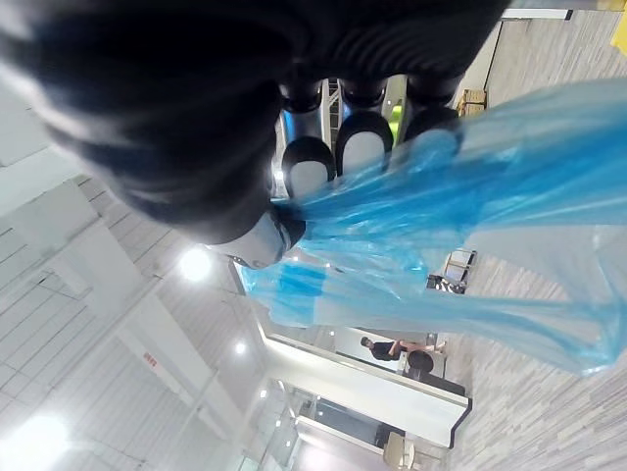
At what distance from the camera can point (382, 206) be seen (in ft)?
0.33

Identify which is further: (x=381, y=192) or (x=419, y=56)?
(x=381, y=192)

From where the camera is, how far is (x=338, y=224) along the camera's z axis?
10.7 centimetres

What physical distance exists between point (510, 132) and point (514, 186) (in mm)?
15

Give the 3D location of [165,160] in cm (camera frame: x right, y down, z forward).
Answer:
(-2.6, -1.6, 5.6)

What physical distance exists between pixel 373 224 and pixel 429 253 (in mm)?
23

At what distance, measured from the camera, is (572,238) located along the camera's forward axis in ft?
0.39

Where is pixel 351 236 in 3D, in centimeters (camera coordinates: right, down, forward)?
(1.7, -0.3, 11.1)

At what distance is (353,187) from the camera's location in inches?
3.98

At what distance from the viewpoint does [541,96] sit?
0.10 m

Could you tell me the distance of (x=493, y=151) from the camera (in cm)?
8.7

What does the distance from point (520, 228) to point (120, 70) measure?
0.11m

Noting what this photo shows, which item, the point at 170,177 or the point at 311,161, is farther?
the point at 311,161

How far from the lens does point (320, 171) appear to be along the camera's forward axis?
0.315 ft

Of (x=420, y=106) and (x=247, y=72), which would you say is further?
(x=420, y=106)

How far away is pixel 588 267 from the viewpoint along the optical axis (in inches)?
4.44

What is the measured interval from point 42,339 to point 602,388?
3124mm

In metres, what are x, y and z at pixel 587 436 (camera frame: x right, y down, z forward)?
(1.190, 0.802, 1.216)

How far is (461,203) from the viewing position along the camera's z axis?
0.09 metres

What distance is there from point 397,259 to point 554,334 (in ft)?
0.18

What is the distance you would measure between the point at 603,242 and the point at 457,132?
75 millimetres
